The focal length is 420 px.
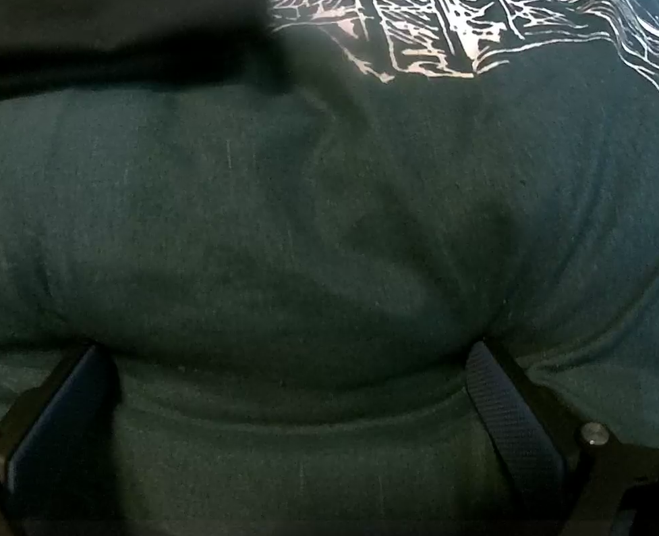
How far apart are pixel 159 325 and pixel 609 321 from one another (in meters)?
0.12

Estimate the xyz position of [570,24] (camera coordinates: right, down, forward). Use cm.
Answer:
(8.7, -8.1, 10.9)

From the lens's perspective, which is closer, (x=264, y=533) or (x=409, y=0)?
(x=264, y=533)

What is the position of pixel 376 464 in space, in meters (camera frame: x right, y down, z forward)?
(0.012, 0.046, 0.090)

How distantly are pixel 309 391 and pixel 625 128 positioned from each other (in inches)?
4.36

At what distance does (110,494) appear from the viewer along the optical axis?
0.266 feet

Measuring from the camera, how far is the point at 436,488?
3.44 inches

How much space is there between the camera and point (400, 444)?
9.3 centimetres

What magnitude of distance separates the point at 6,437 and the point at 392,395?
0.283 ft

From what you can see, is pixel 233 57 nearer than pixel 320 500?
No

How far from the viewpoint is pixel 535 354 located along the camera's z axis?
0.10 metres

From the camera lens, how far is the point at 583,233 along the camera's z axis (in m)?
0.09

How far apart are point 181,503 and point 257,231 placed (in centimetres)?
6.6

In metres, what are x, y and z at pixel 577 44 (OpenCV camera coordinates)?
(0.084, -0.069, 0.103)

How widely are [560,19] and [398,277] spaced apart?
4.42 inches

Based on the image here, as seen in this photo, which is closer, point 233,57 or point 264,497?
point 264,497

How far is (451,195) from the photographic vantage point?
9.3 cm

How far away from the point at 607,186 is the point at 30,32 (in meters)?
0.18

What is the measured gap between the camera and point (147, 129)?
96mm

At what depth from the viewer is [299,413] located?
0.09m

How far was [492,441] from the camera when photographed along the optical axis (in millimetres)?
92
